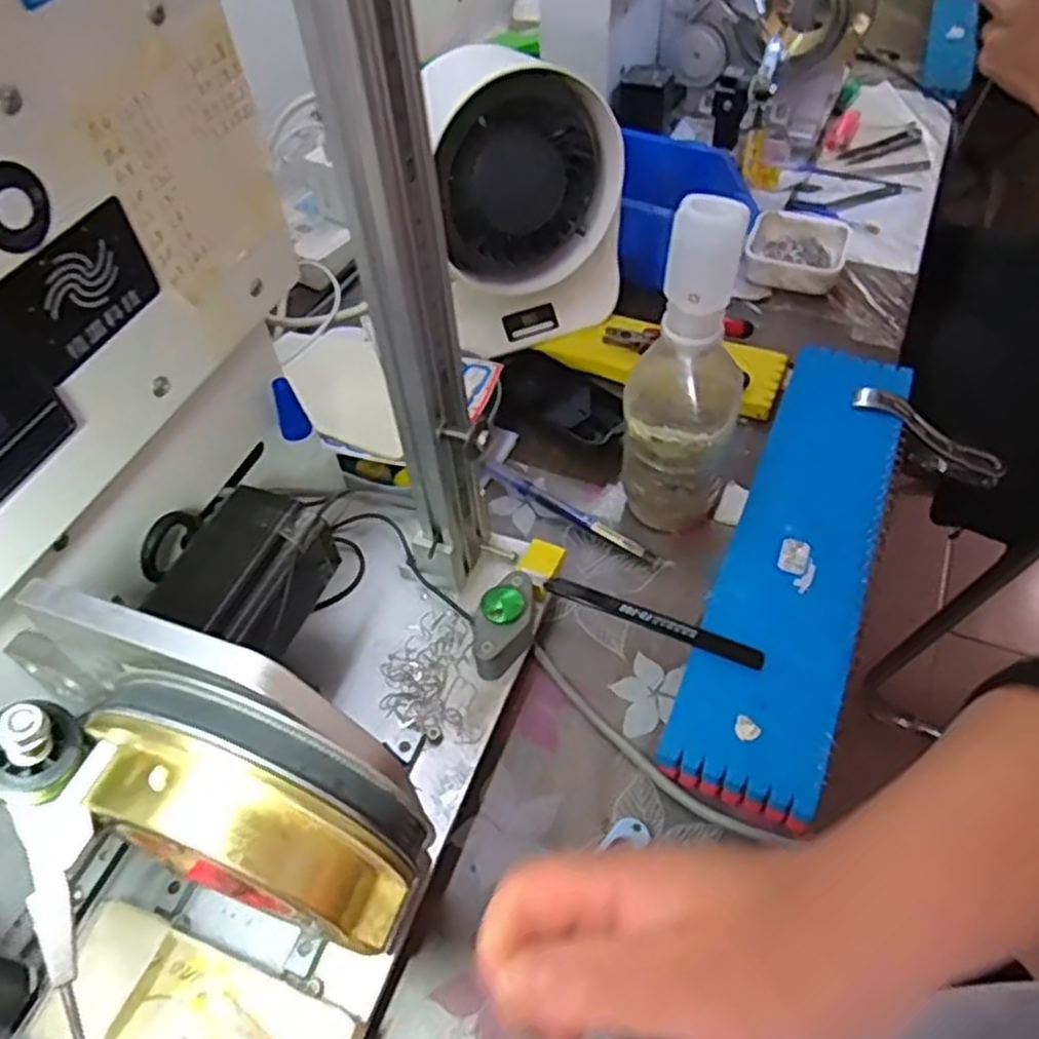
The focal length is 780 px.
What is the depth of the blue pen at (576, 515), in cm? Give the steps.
Opposite edges: (484, 464), (659, 562)
Actual size parallel to the image plane ≈ 13.3 cm
Size in the image = sqrt((659 - 484)^2 + (562 - 464)^2) = 201 px
Depth = focal length * actual size / size in the image = 780 * 13.3 / 201 = 51.6 cm
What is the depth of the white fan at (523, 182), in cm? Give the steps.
Opposite edges: (489, 43), (531, 347)
Actual size parallel to the image plane ≈ 22.6 cm
Size in the image = sqrt((531 - 489)^2 + (347 - 43)^2) = 307 px
Depth = focal length * actual size / size in the image = 780 * 22.6 / 307 = 57.4 cm
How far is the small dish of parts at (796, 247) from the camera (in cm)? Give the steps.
Opposite edges: (744, 245), (846, 261)
Actual size parallel to the image plane ≈ 8.7 cm
Size in the image = sqrt((846 - 744)^2 + (261 - 245)^2) = 103 px
Depth = focal length * actual size / size in the image = 780 * 8.7 / 103 = 65.9 cm
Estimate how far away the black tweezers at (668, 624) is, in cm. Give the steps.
Opposite edges: (547, 582), (764, 663)
Actual size parallel to the image plane ≈ 13.1 cm
Size in the image = sqrt((764 - 547)^2 + (663 - 582)^2) = 232 px
Depth = focal length * actual size / size in the image = 780 * 13.1 / 232 = 44.0 cm
